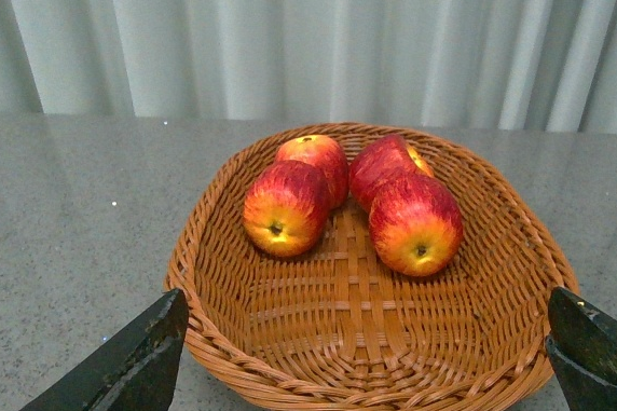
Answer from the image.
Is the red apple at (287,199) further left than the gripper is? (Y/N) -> Y
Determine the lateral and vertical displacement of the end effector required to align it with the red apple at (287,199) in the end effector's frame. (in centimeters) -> 3.3 to the left and 7.8 down
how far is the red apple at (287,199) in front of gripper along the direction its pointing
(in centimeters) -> 18.6
